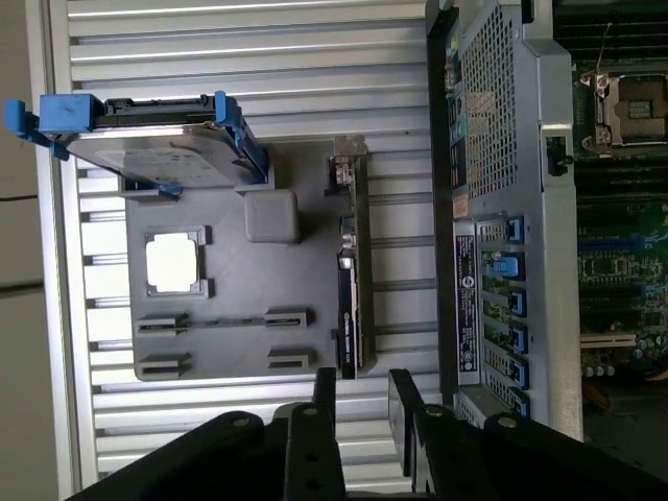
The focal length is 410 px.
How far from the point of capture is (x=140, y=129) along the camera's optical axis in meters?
0.22

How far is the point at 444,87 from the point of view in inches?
13.71

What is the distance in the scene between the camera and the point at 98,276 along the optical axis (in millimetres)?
373

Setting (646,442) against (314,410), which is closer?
(314,410)

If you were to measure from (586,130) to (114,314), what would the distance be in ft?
1.47

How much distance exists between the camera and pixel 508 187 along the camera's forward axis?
0.791 feet

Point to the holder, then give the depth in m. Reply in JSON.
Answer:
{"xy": [231, 303], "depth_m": 0.368}

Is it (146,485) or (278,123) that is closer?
(146,485)

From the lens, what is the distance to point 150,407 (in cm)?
37.7

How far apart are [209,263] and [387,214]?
166mm

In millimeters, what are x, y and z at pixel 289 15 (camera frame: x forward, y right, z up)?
(371, -41, 217)

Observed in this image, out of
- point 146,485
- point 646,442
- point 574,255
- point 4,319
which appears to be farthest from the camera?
point 4,319

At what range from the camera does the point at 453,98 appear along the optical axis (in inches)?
13.24

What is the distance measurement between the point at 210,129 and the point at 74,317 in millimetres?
257

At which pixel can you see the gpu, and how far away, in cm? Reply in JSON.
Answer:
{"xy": [350, 283], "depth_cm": 29.6}

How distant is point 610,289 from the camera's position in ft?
1.16

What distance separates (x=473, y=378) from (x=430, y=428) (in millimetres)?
284

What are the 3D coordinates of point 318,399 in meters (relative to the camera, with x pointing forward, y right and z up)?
(0.127, -0.005, -0.045)

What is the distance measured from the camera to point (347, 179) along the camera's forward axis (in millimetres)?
292

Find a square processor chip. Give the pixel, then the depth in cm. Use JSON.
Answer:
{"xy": [172, 262], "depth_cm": 35.2}
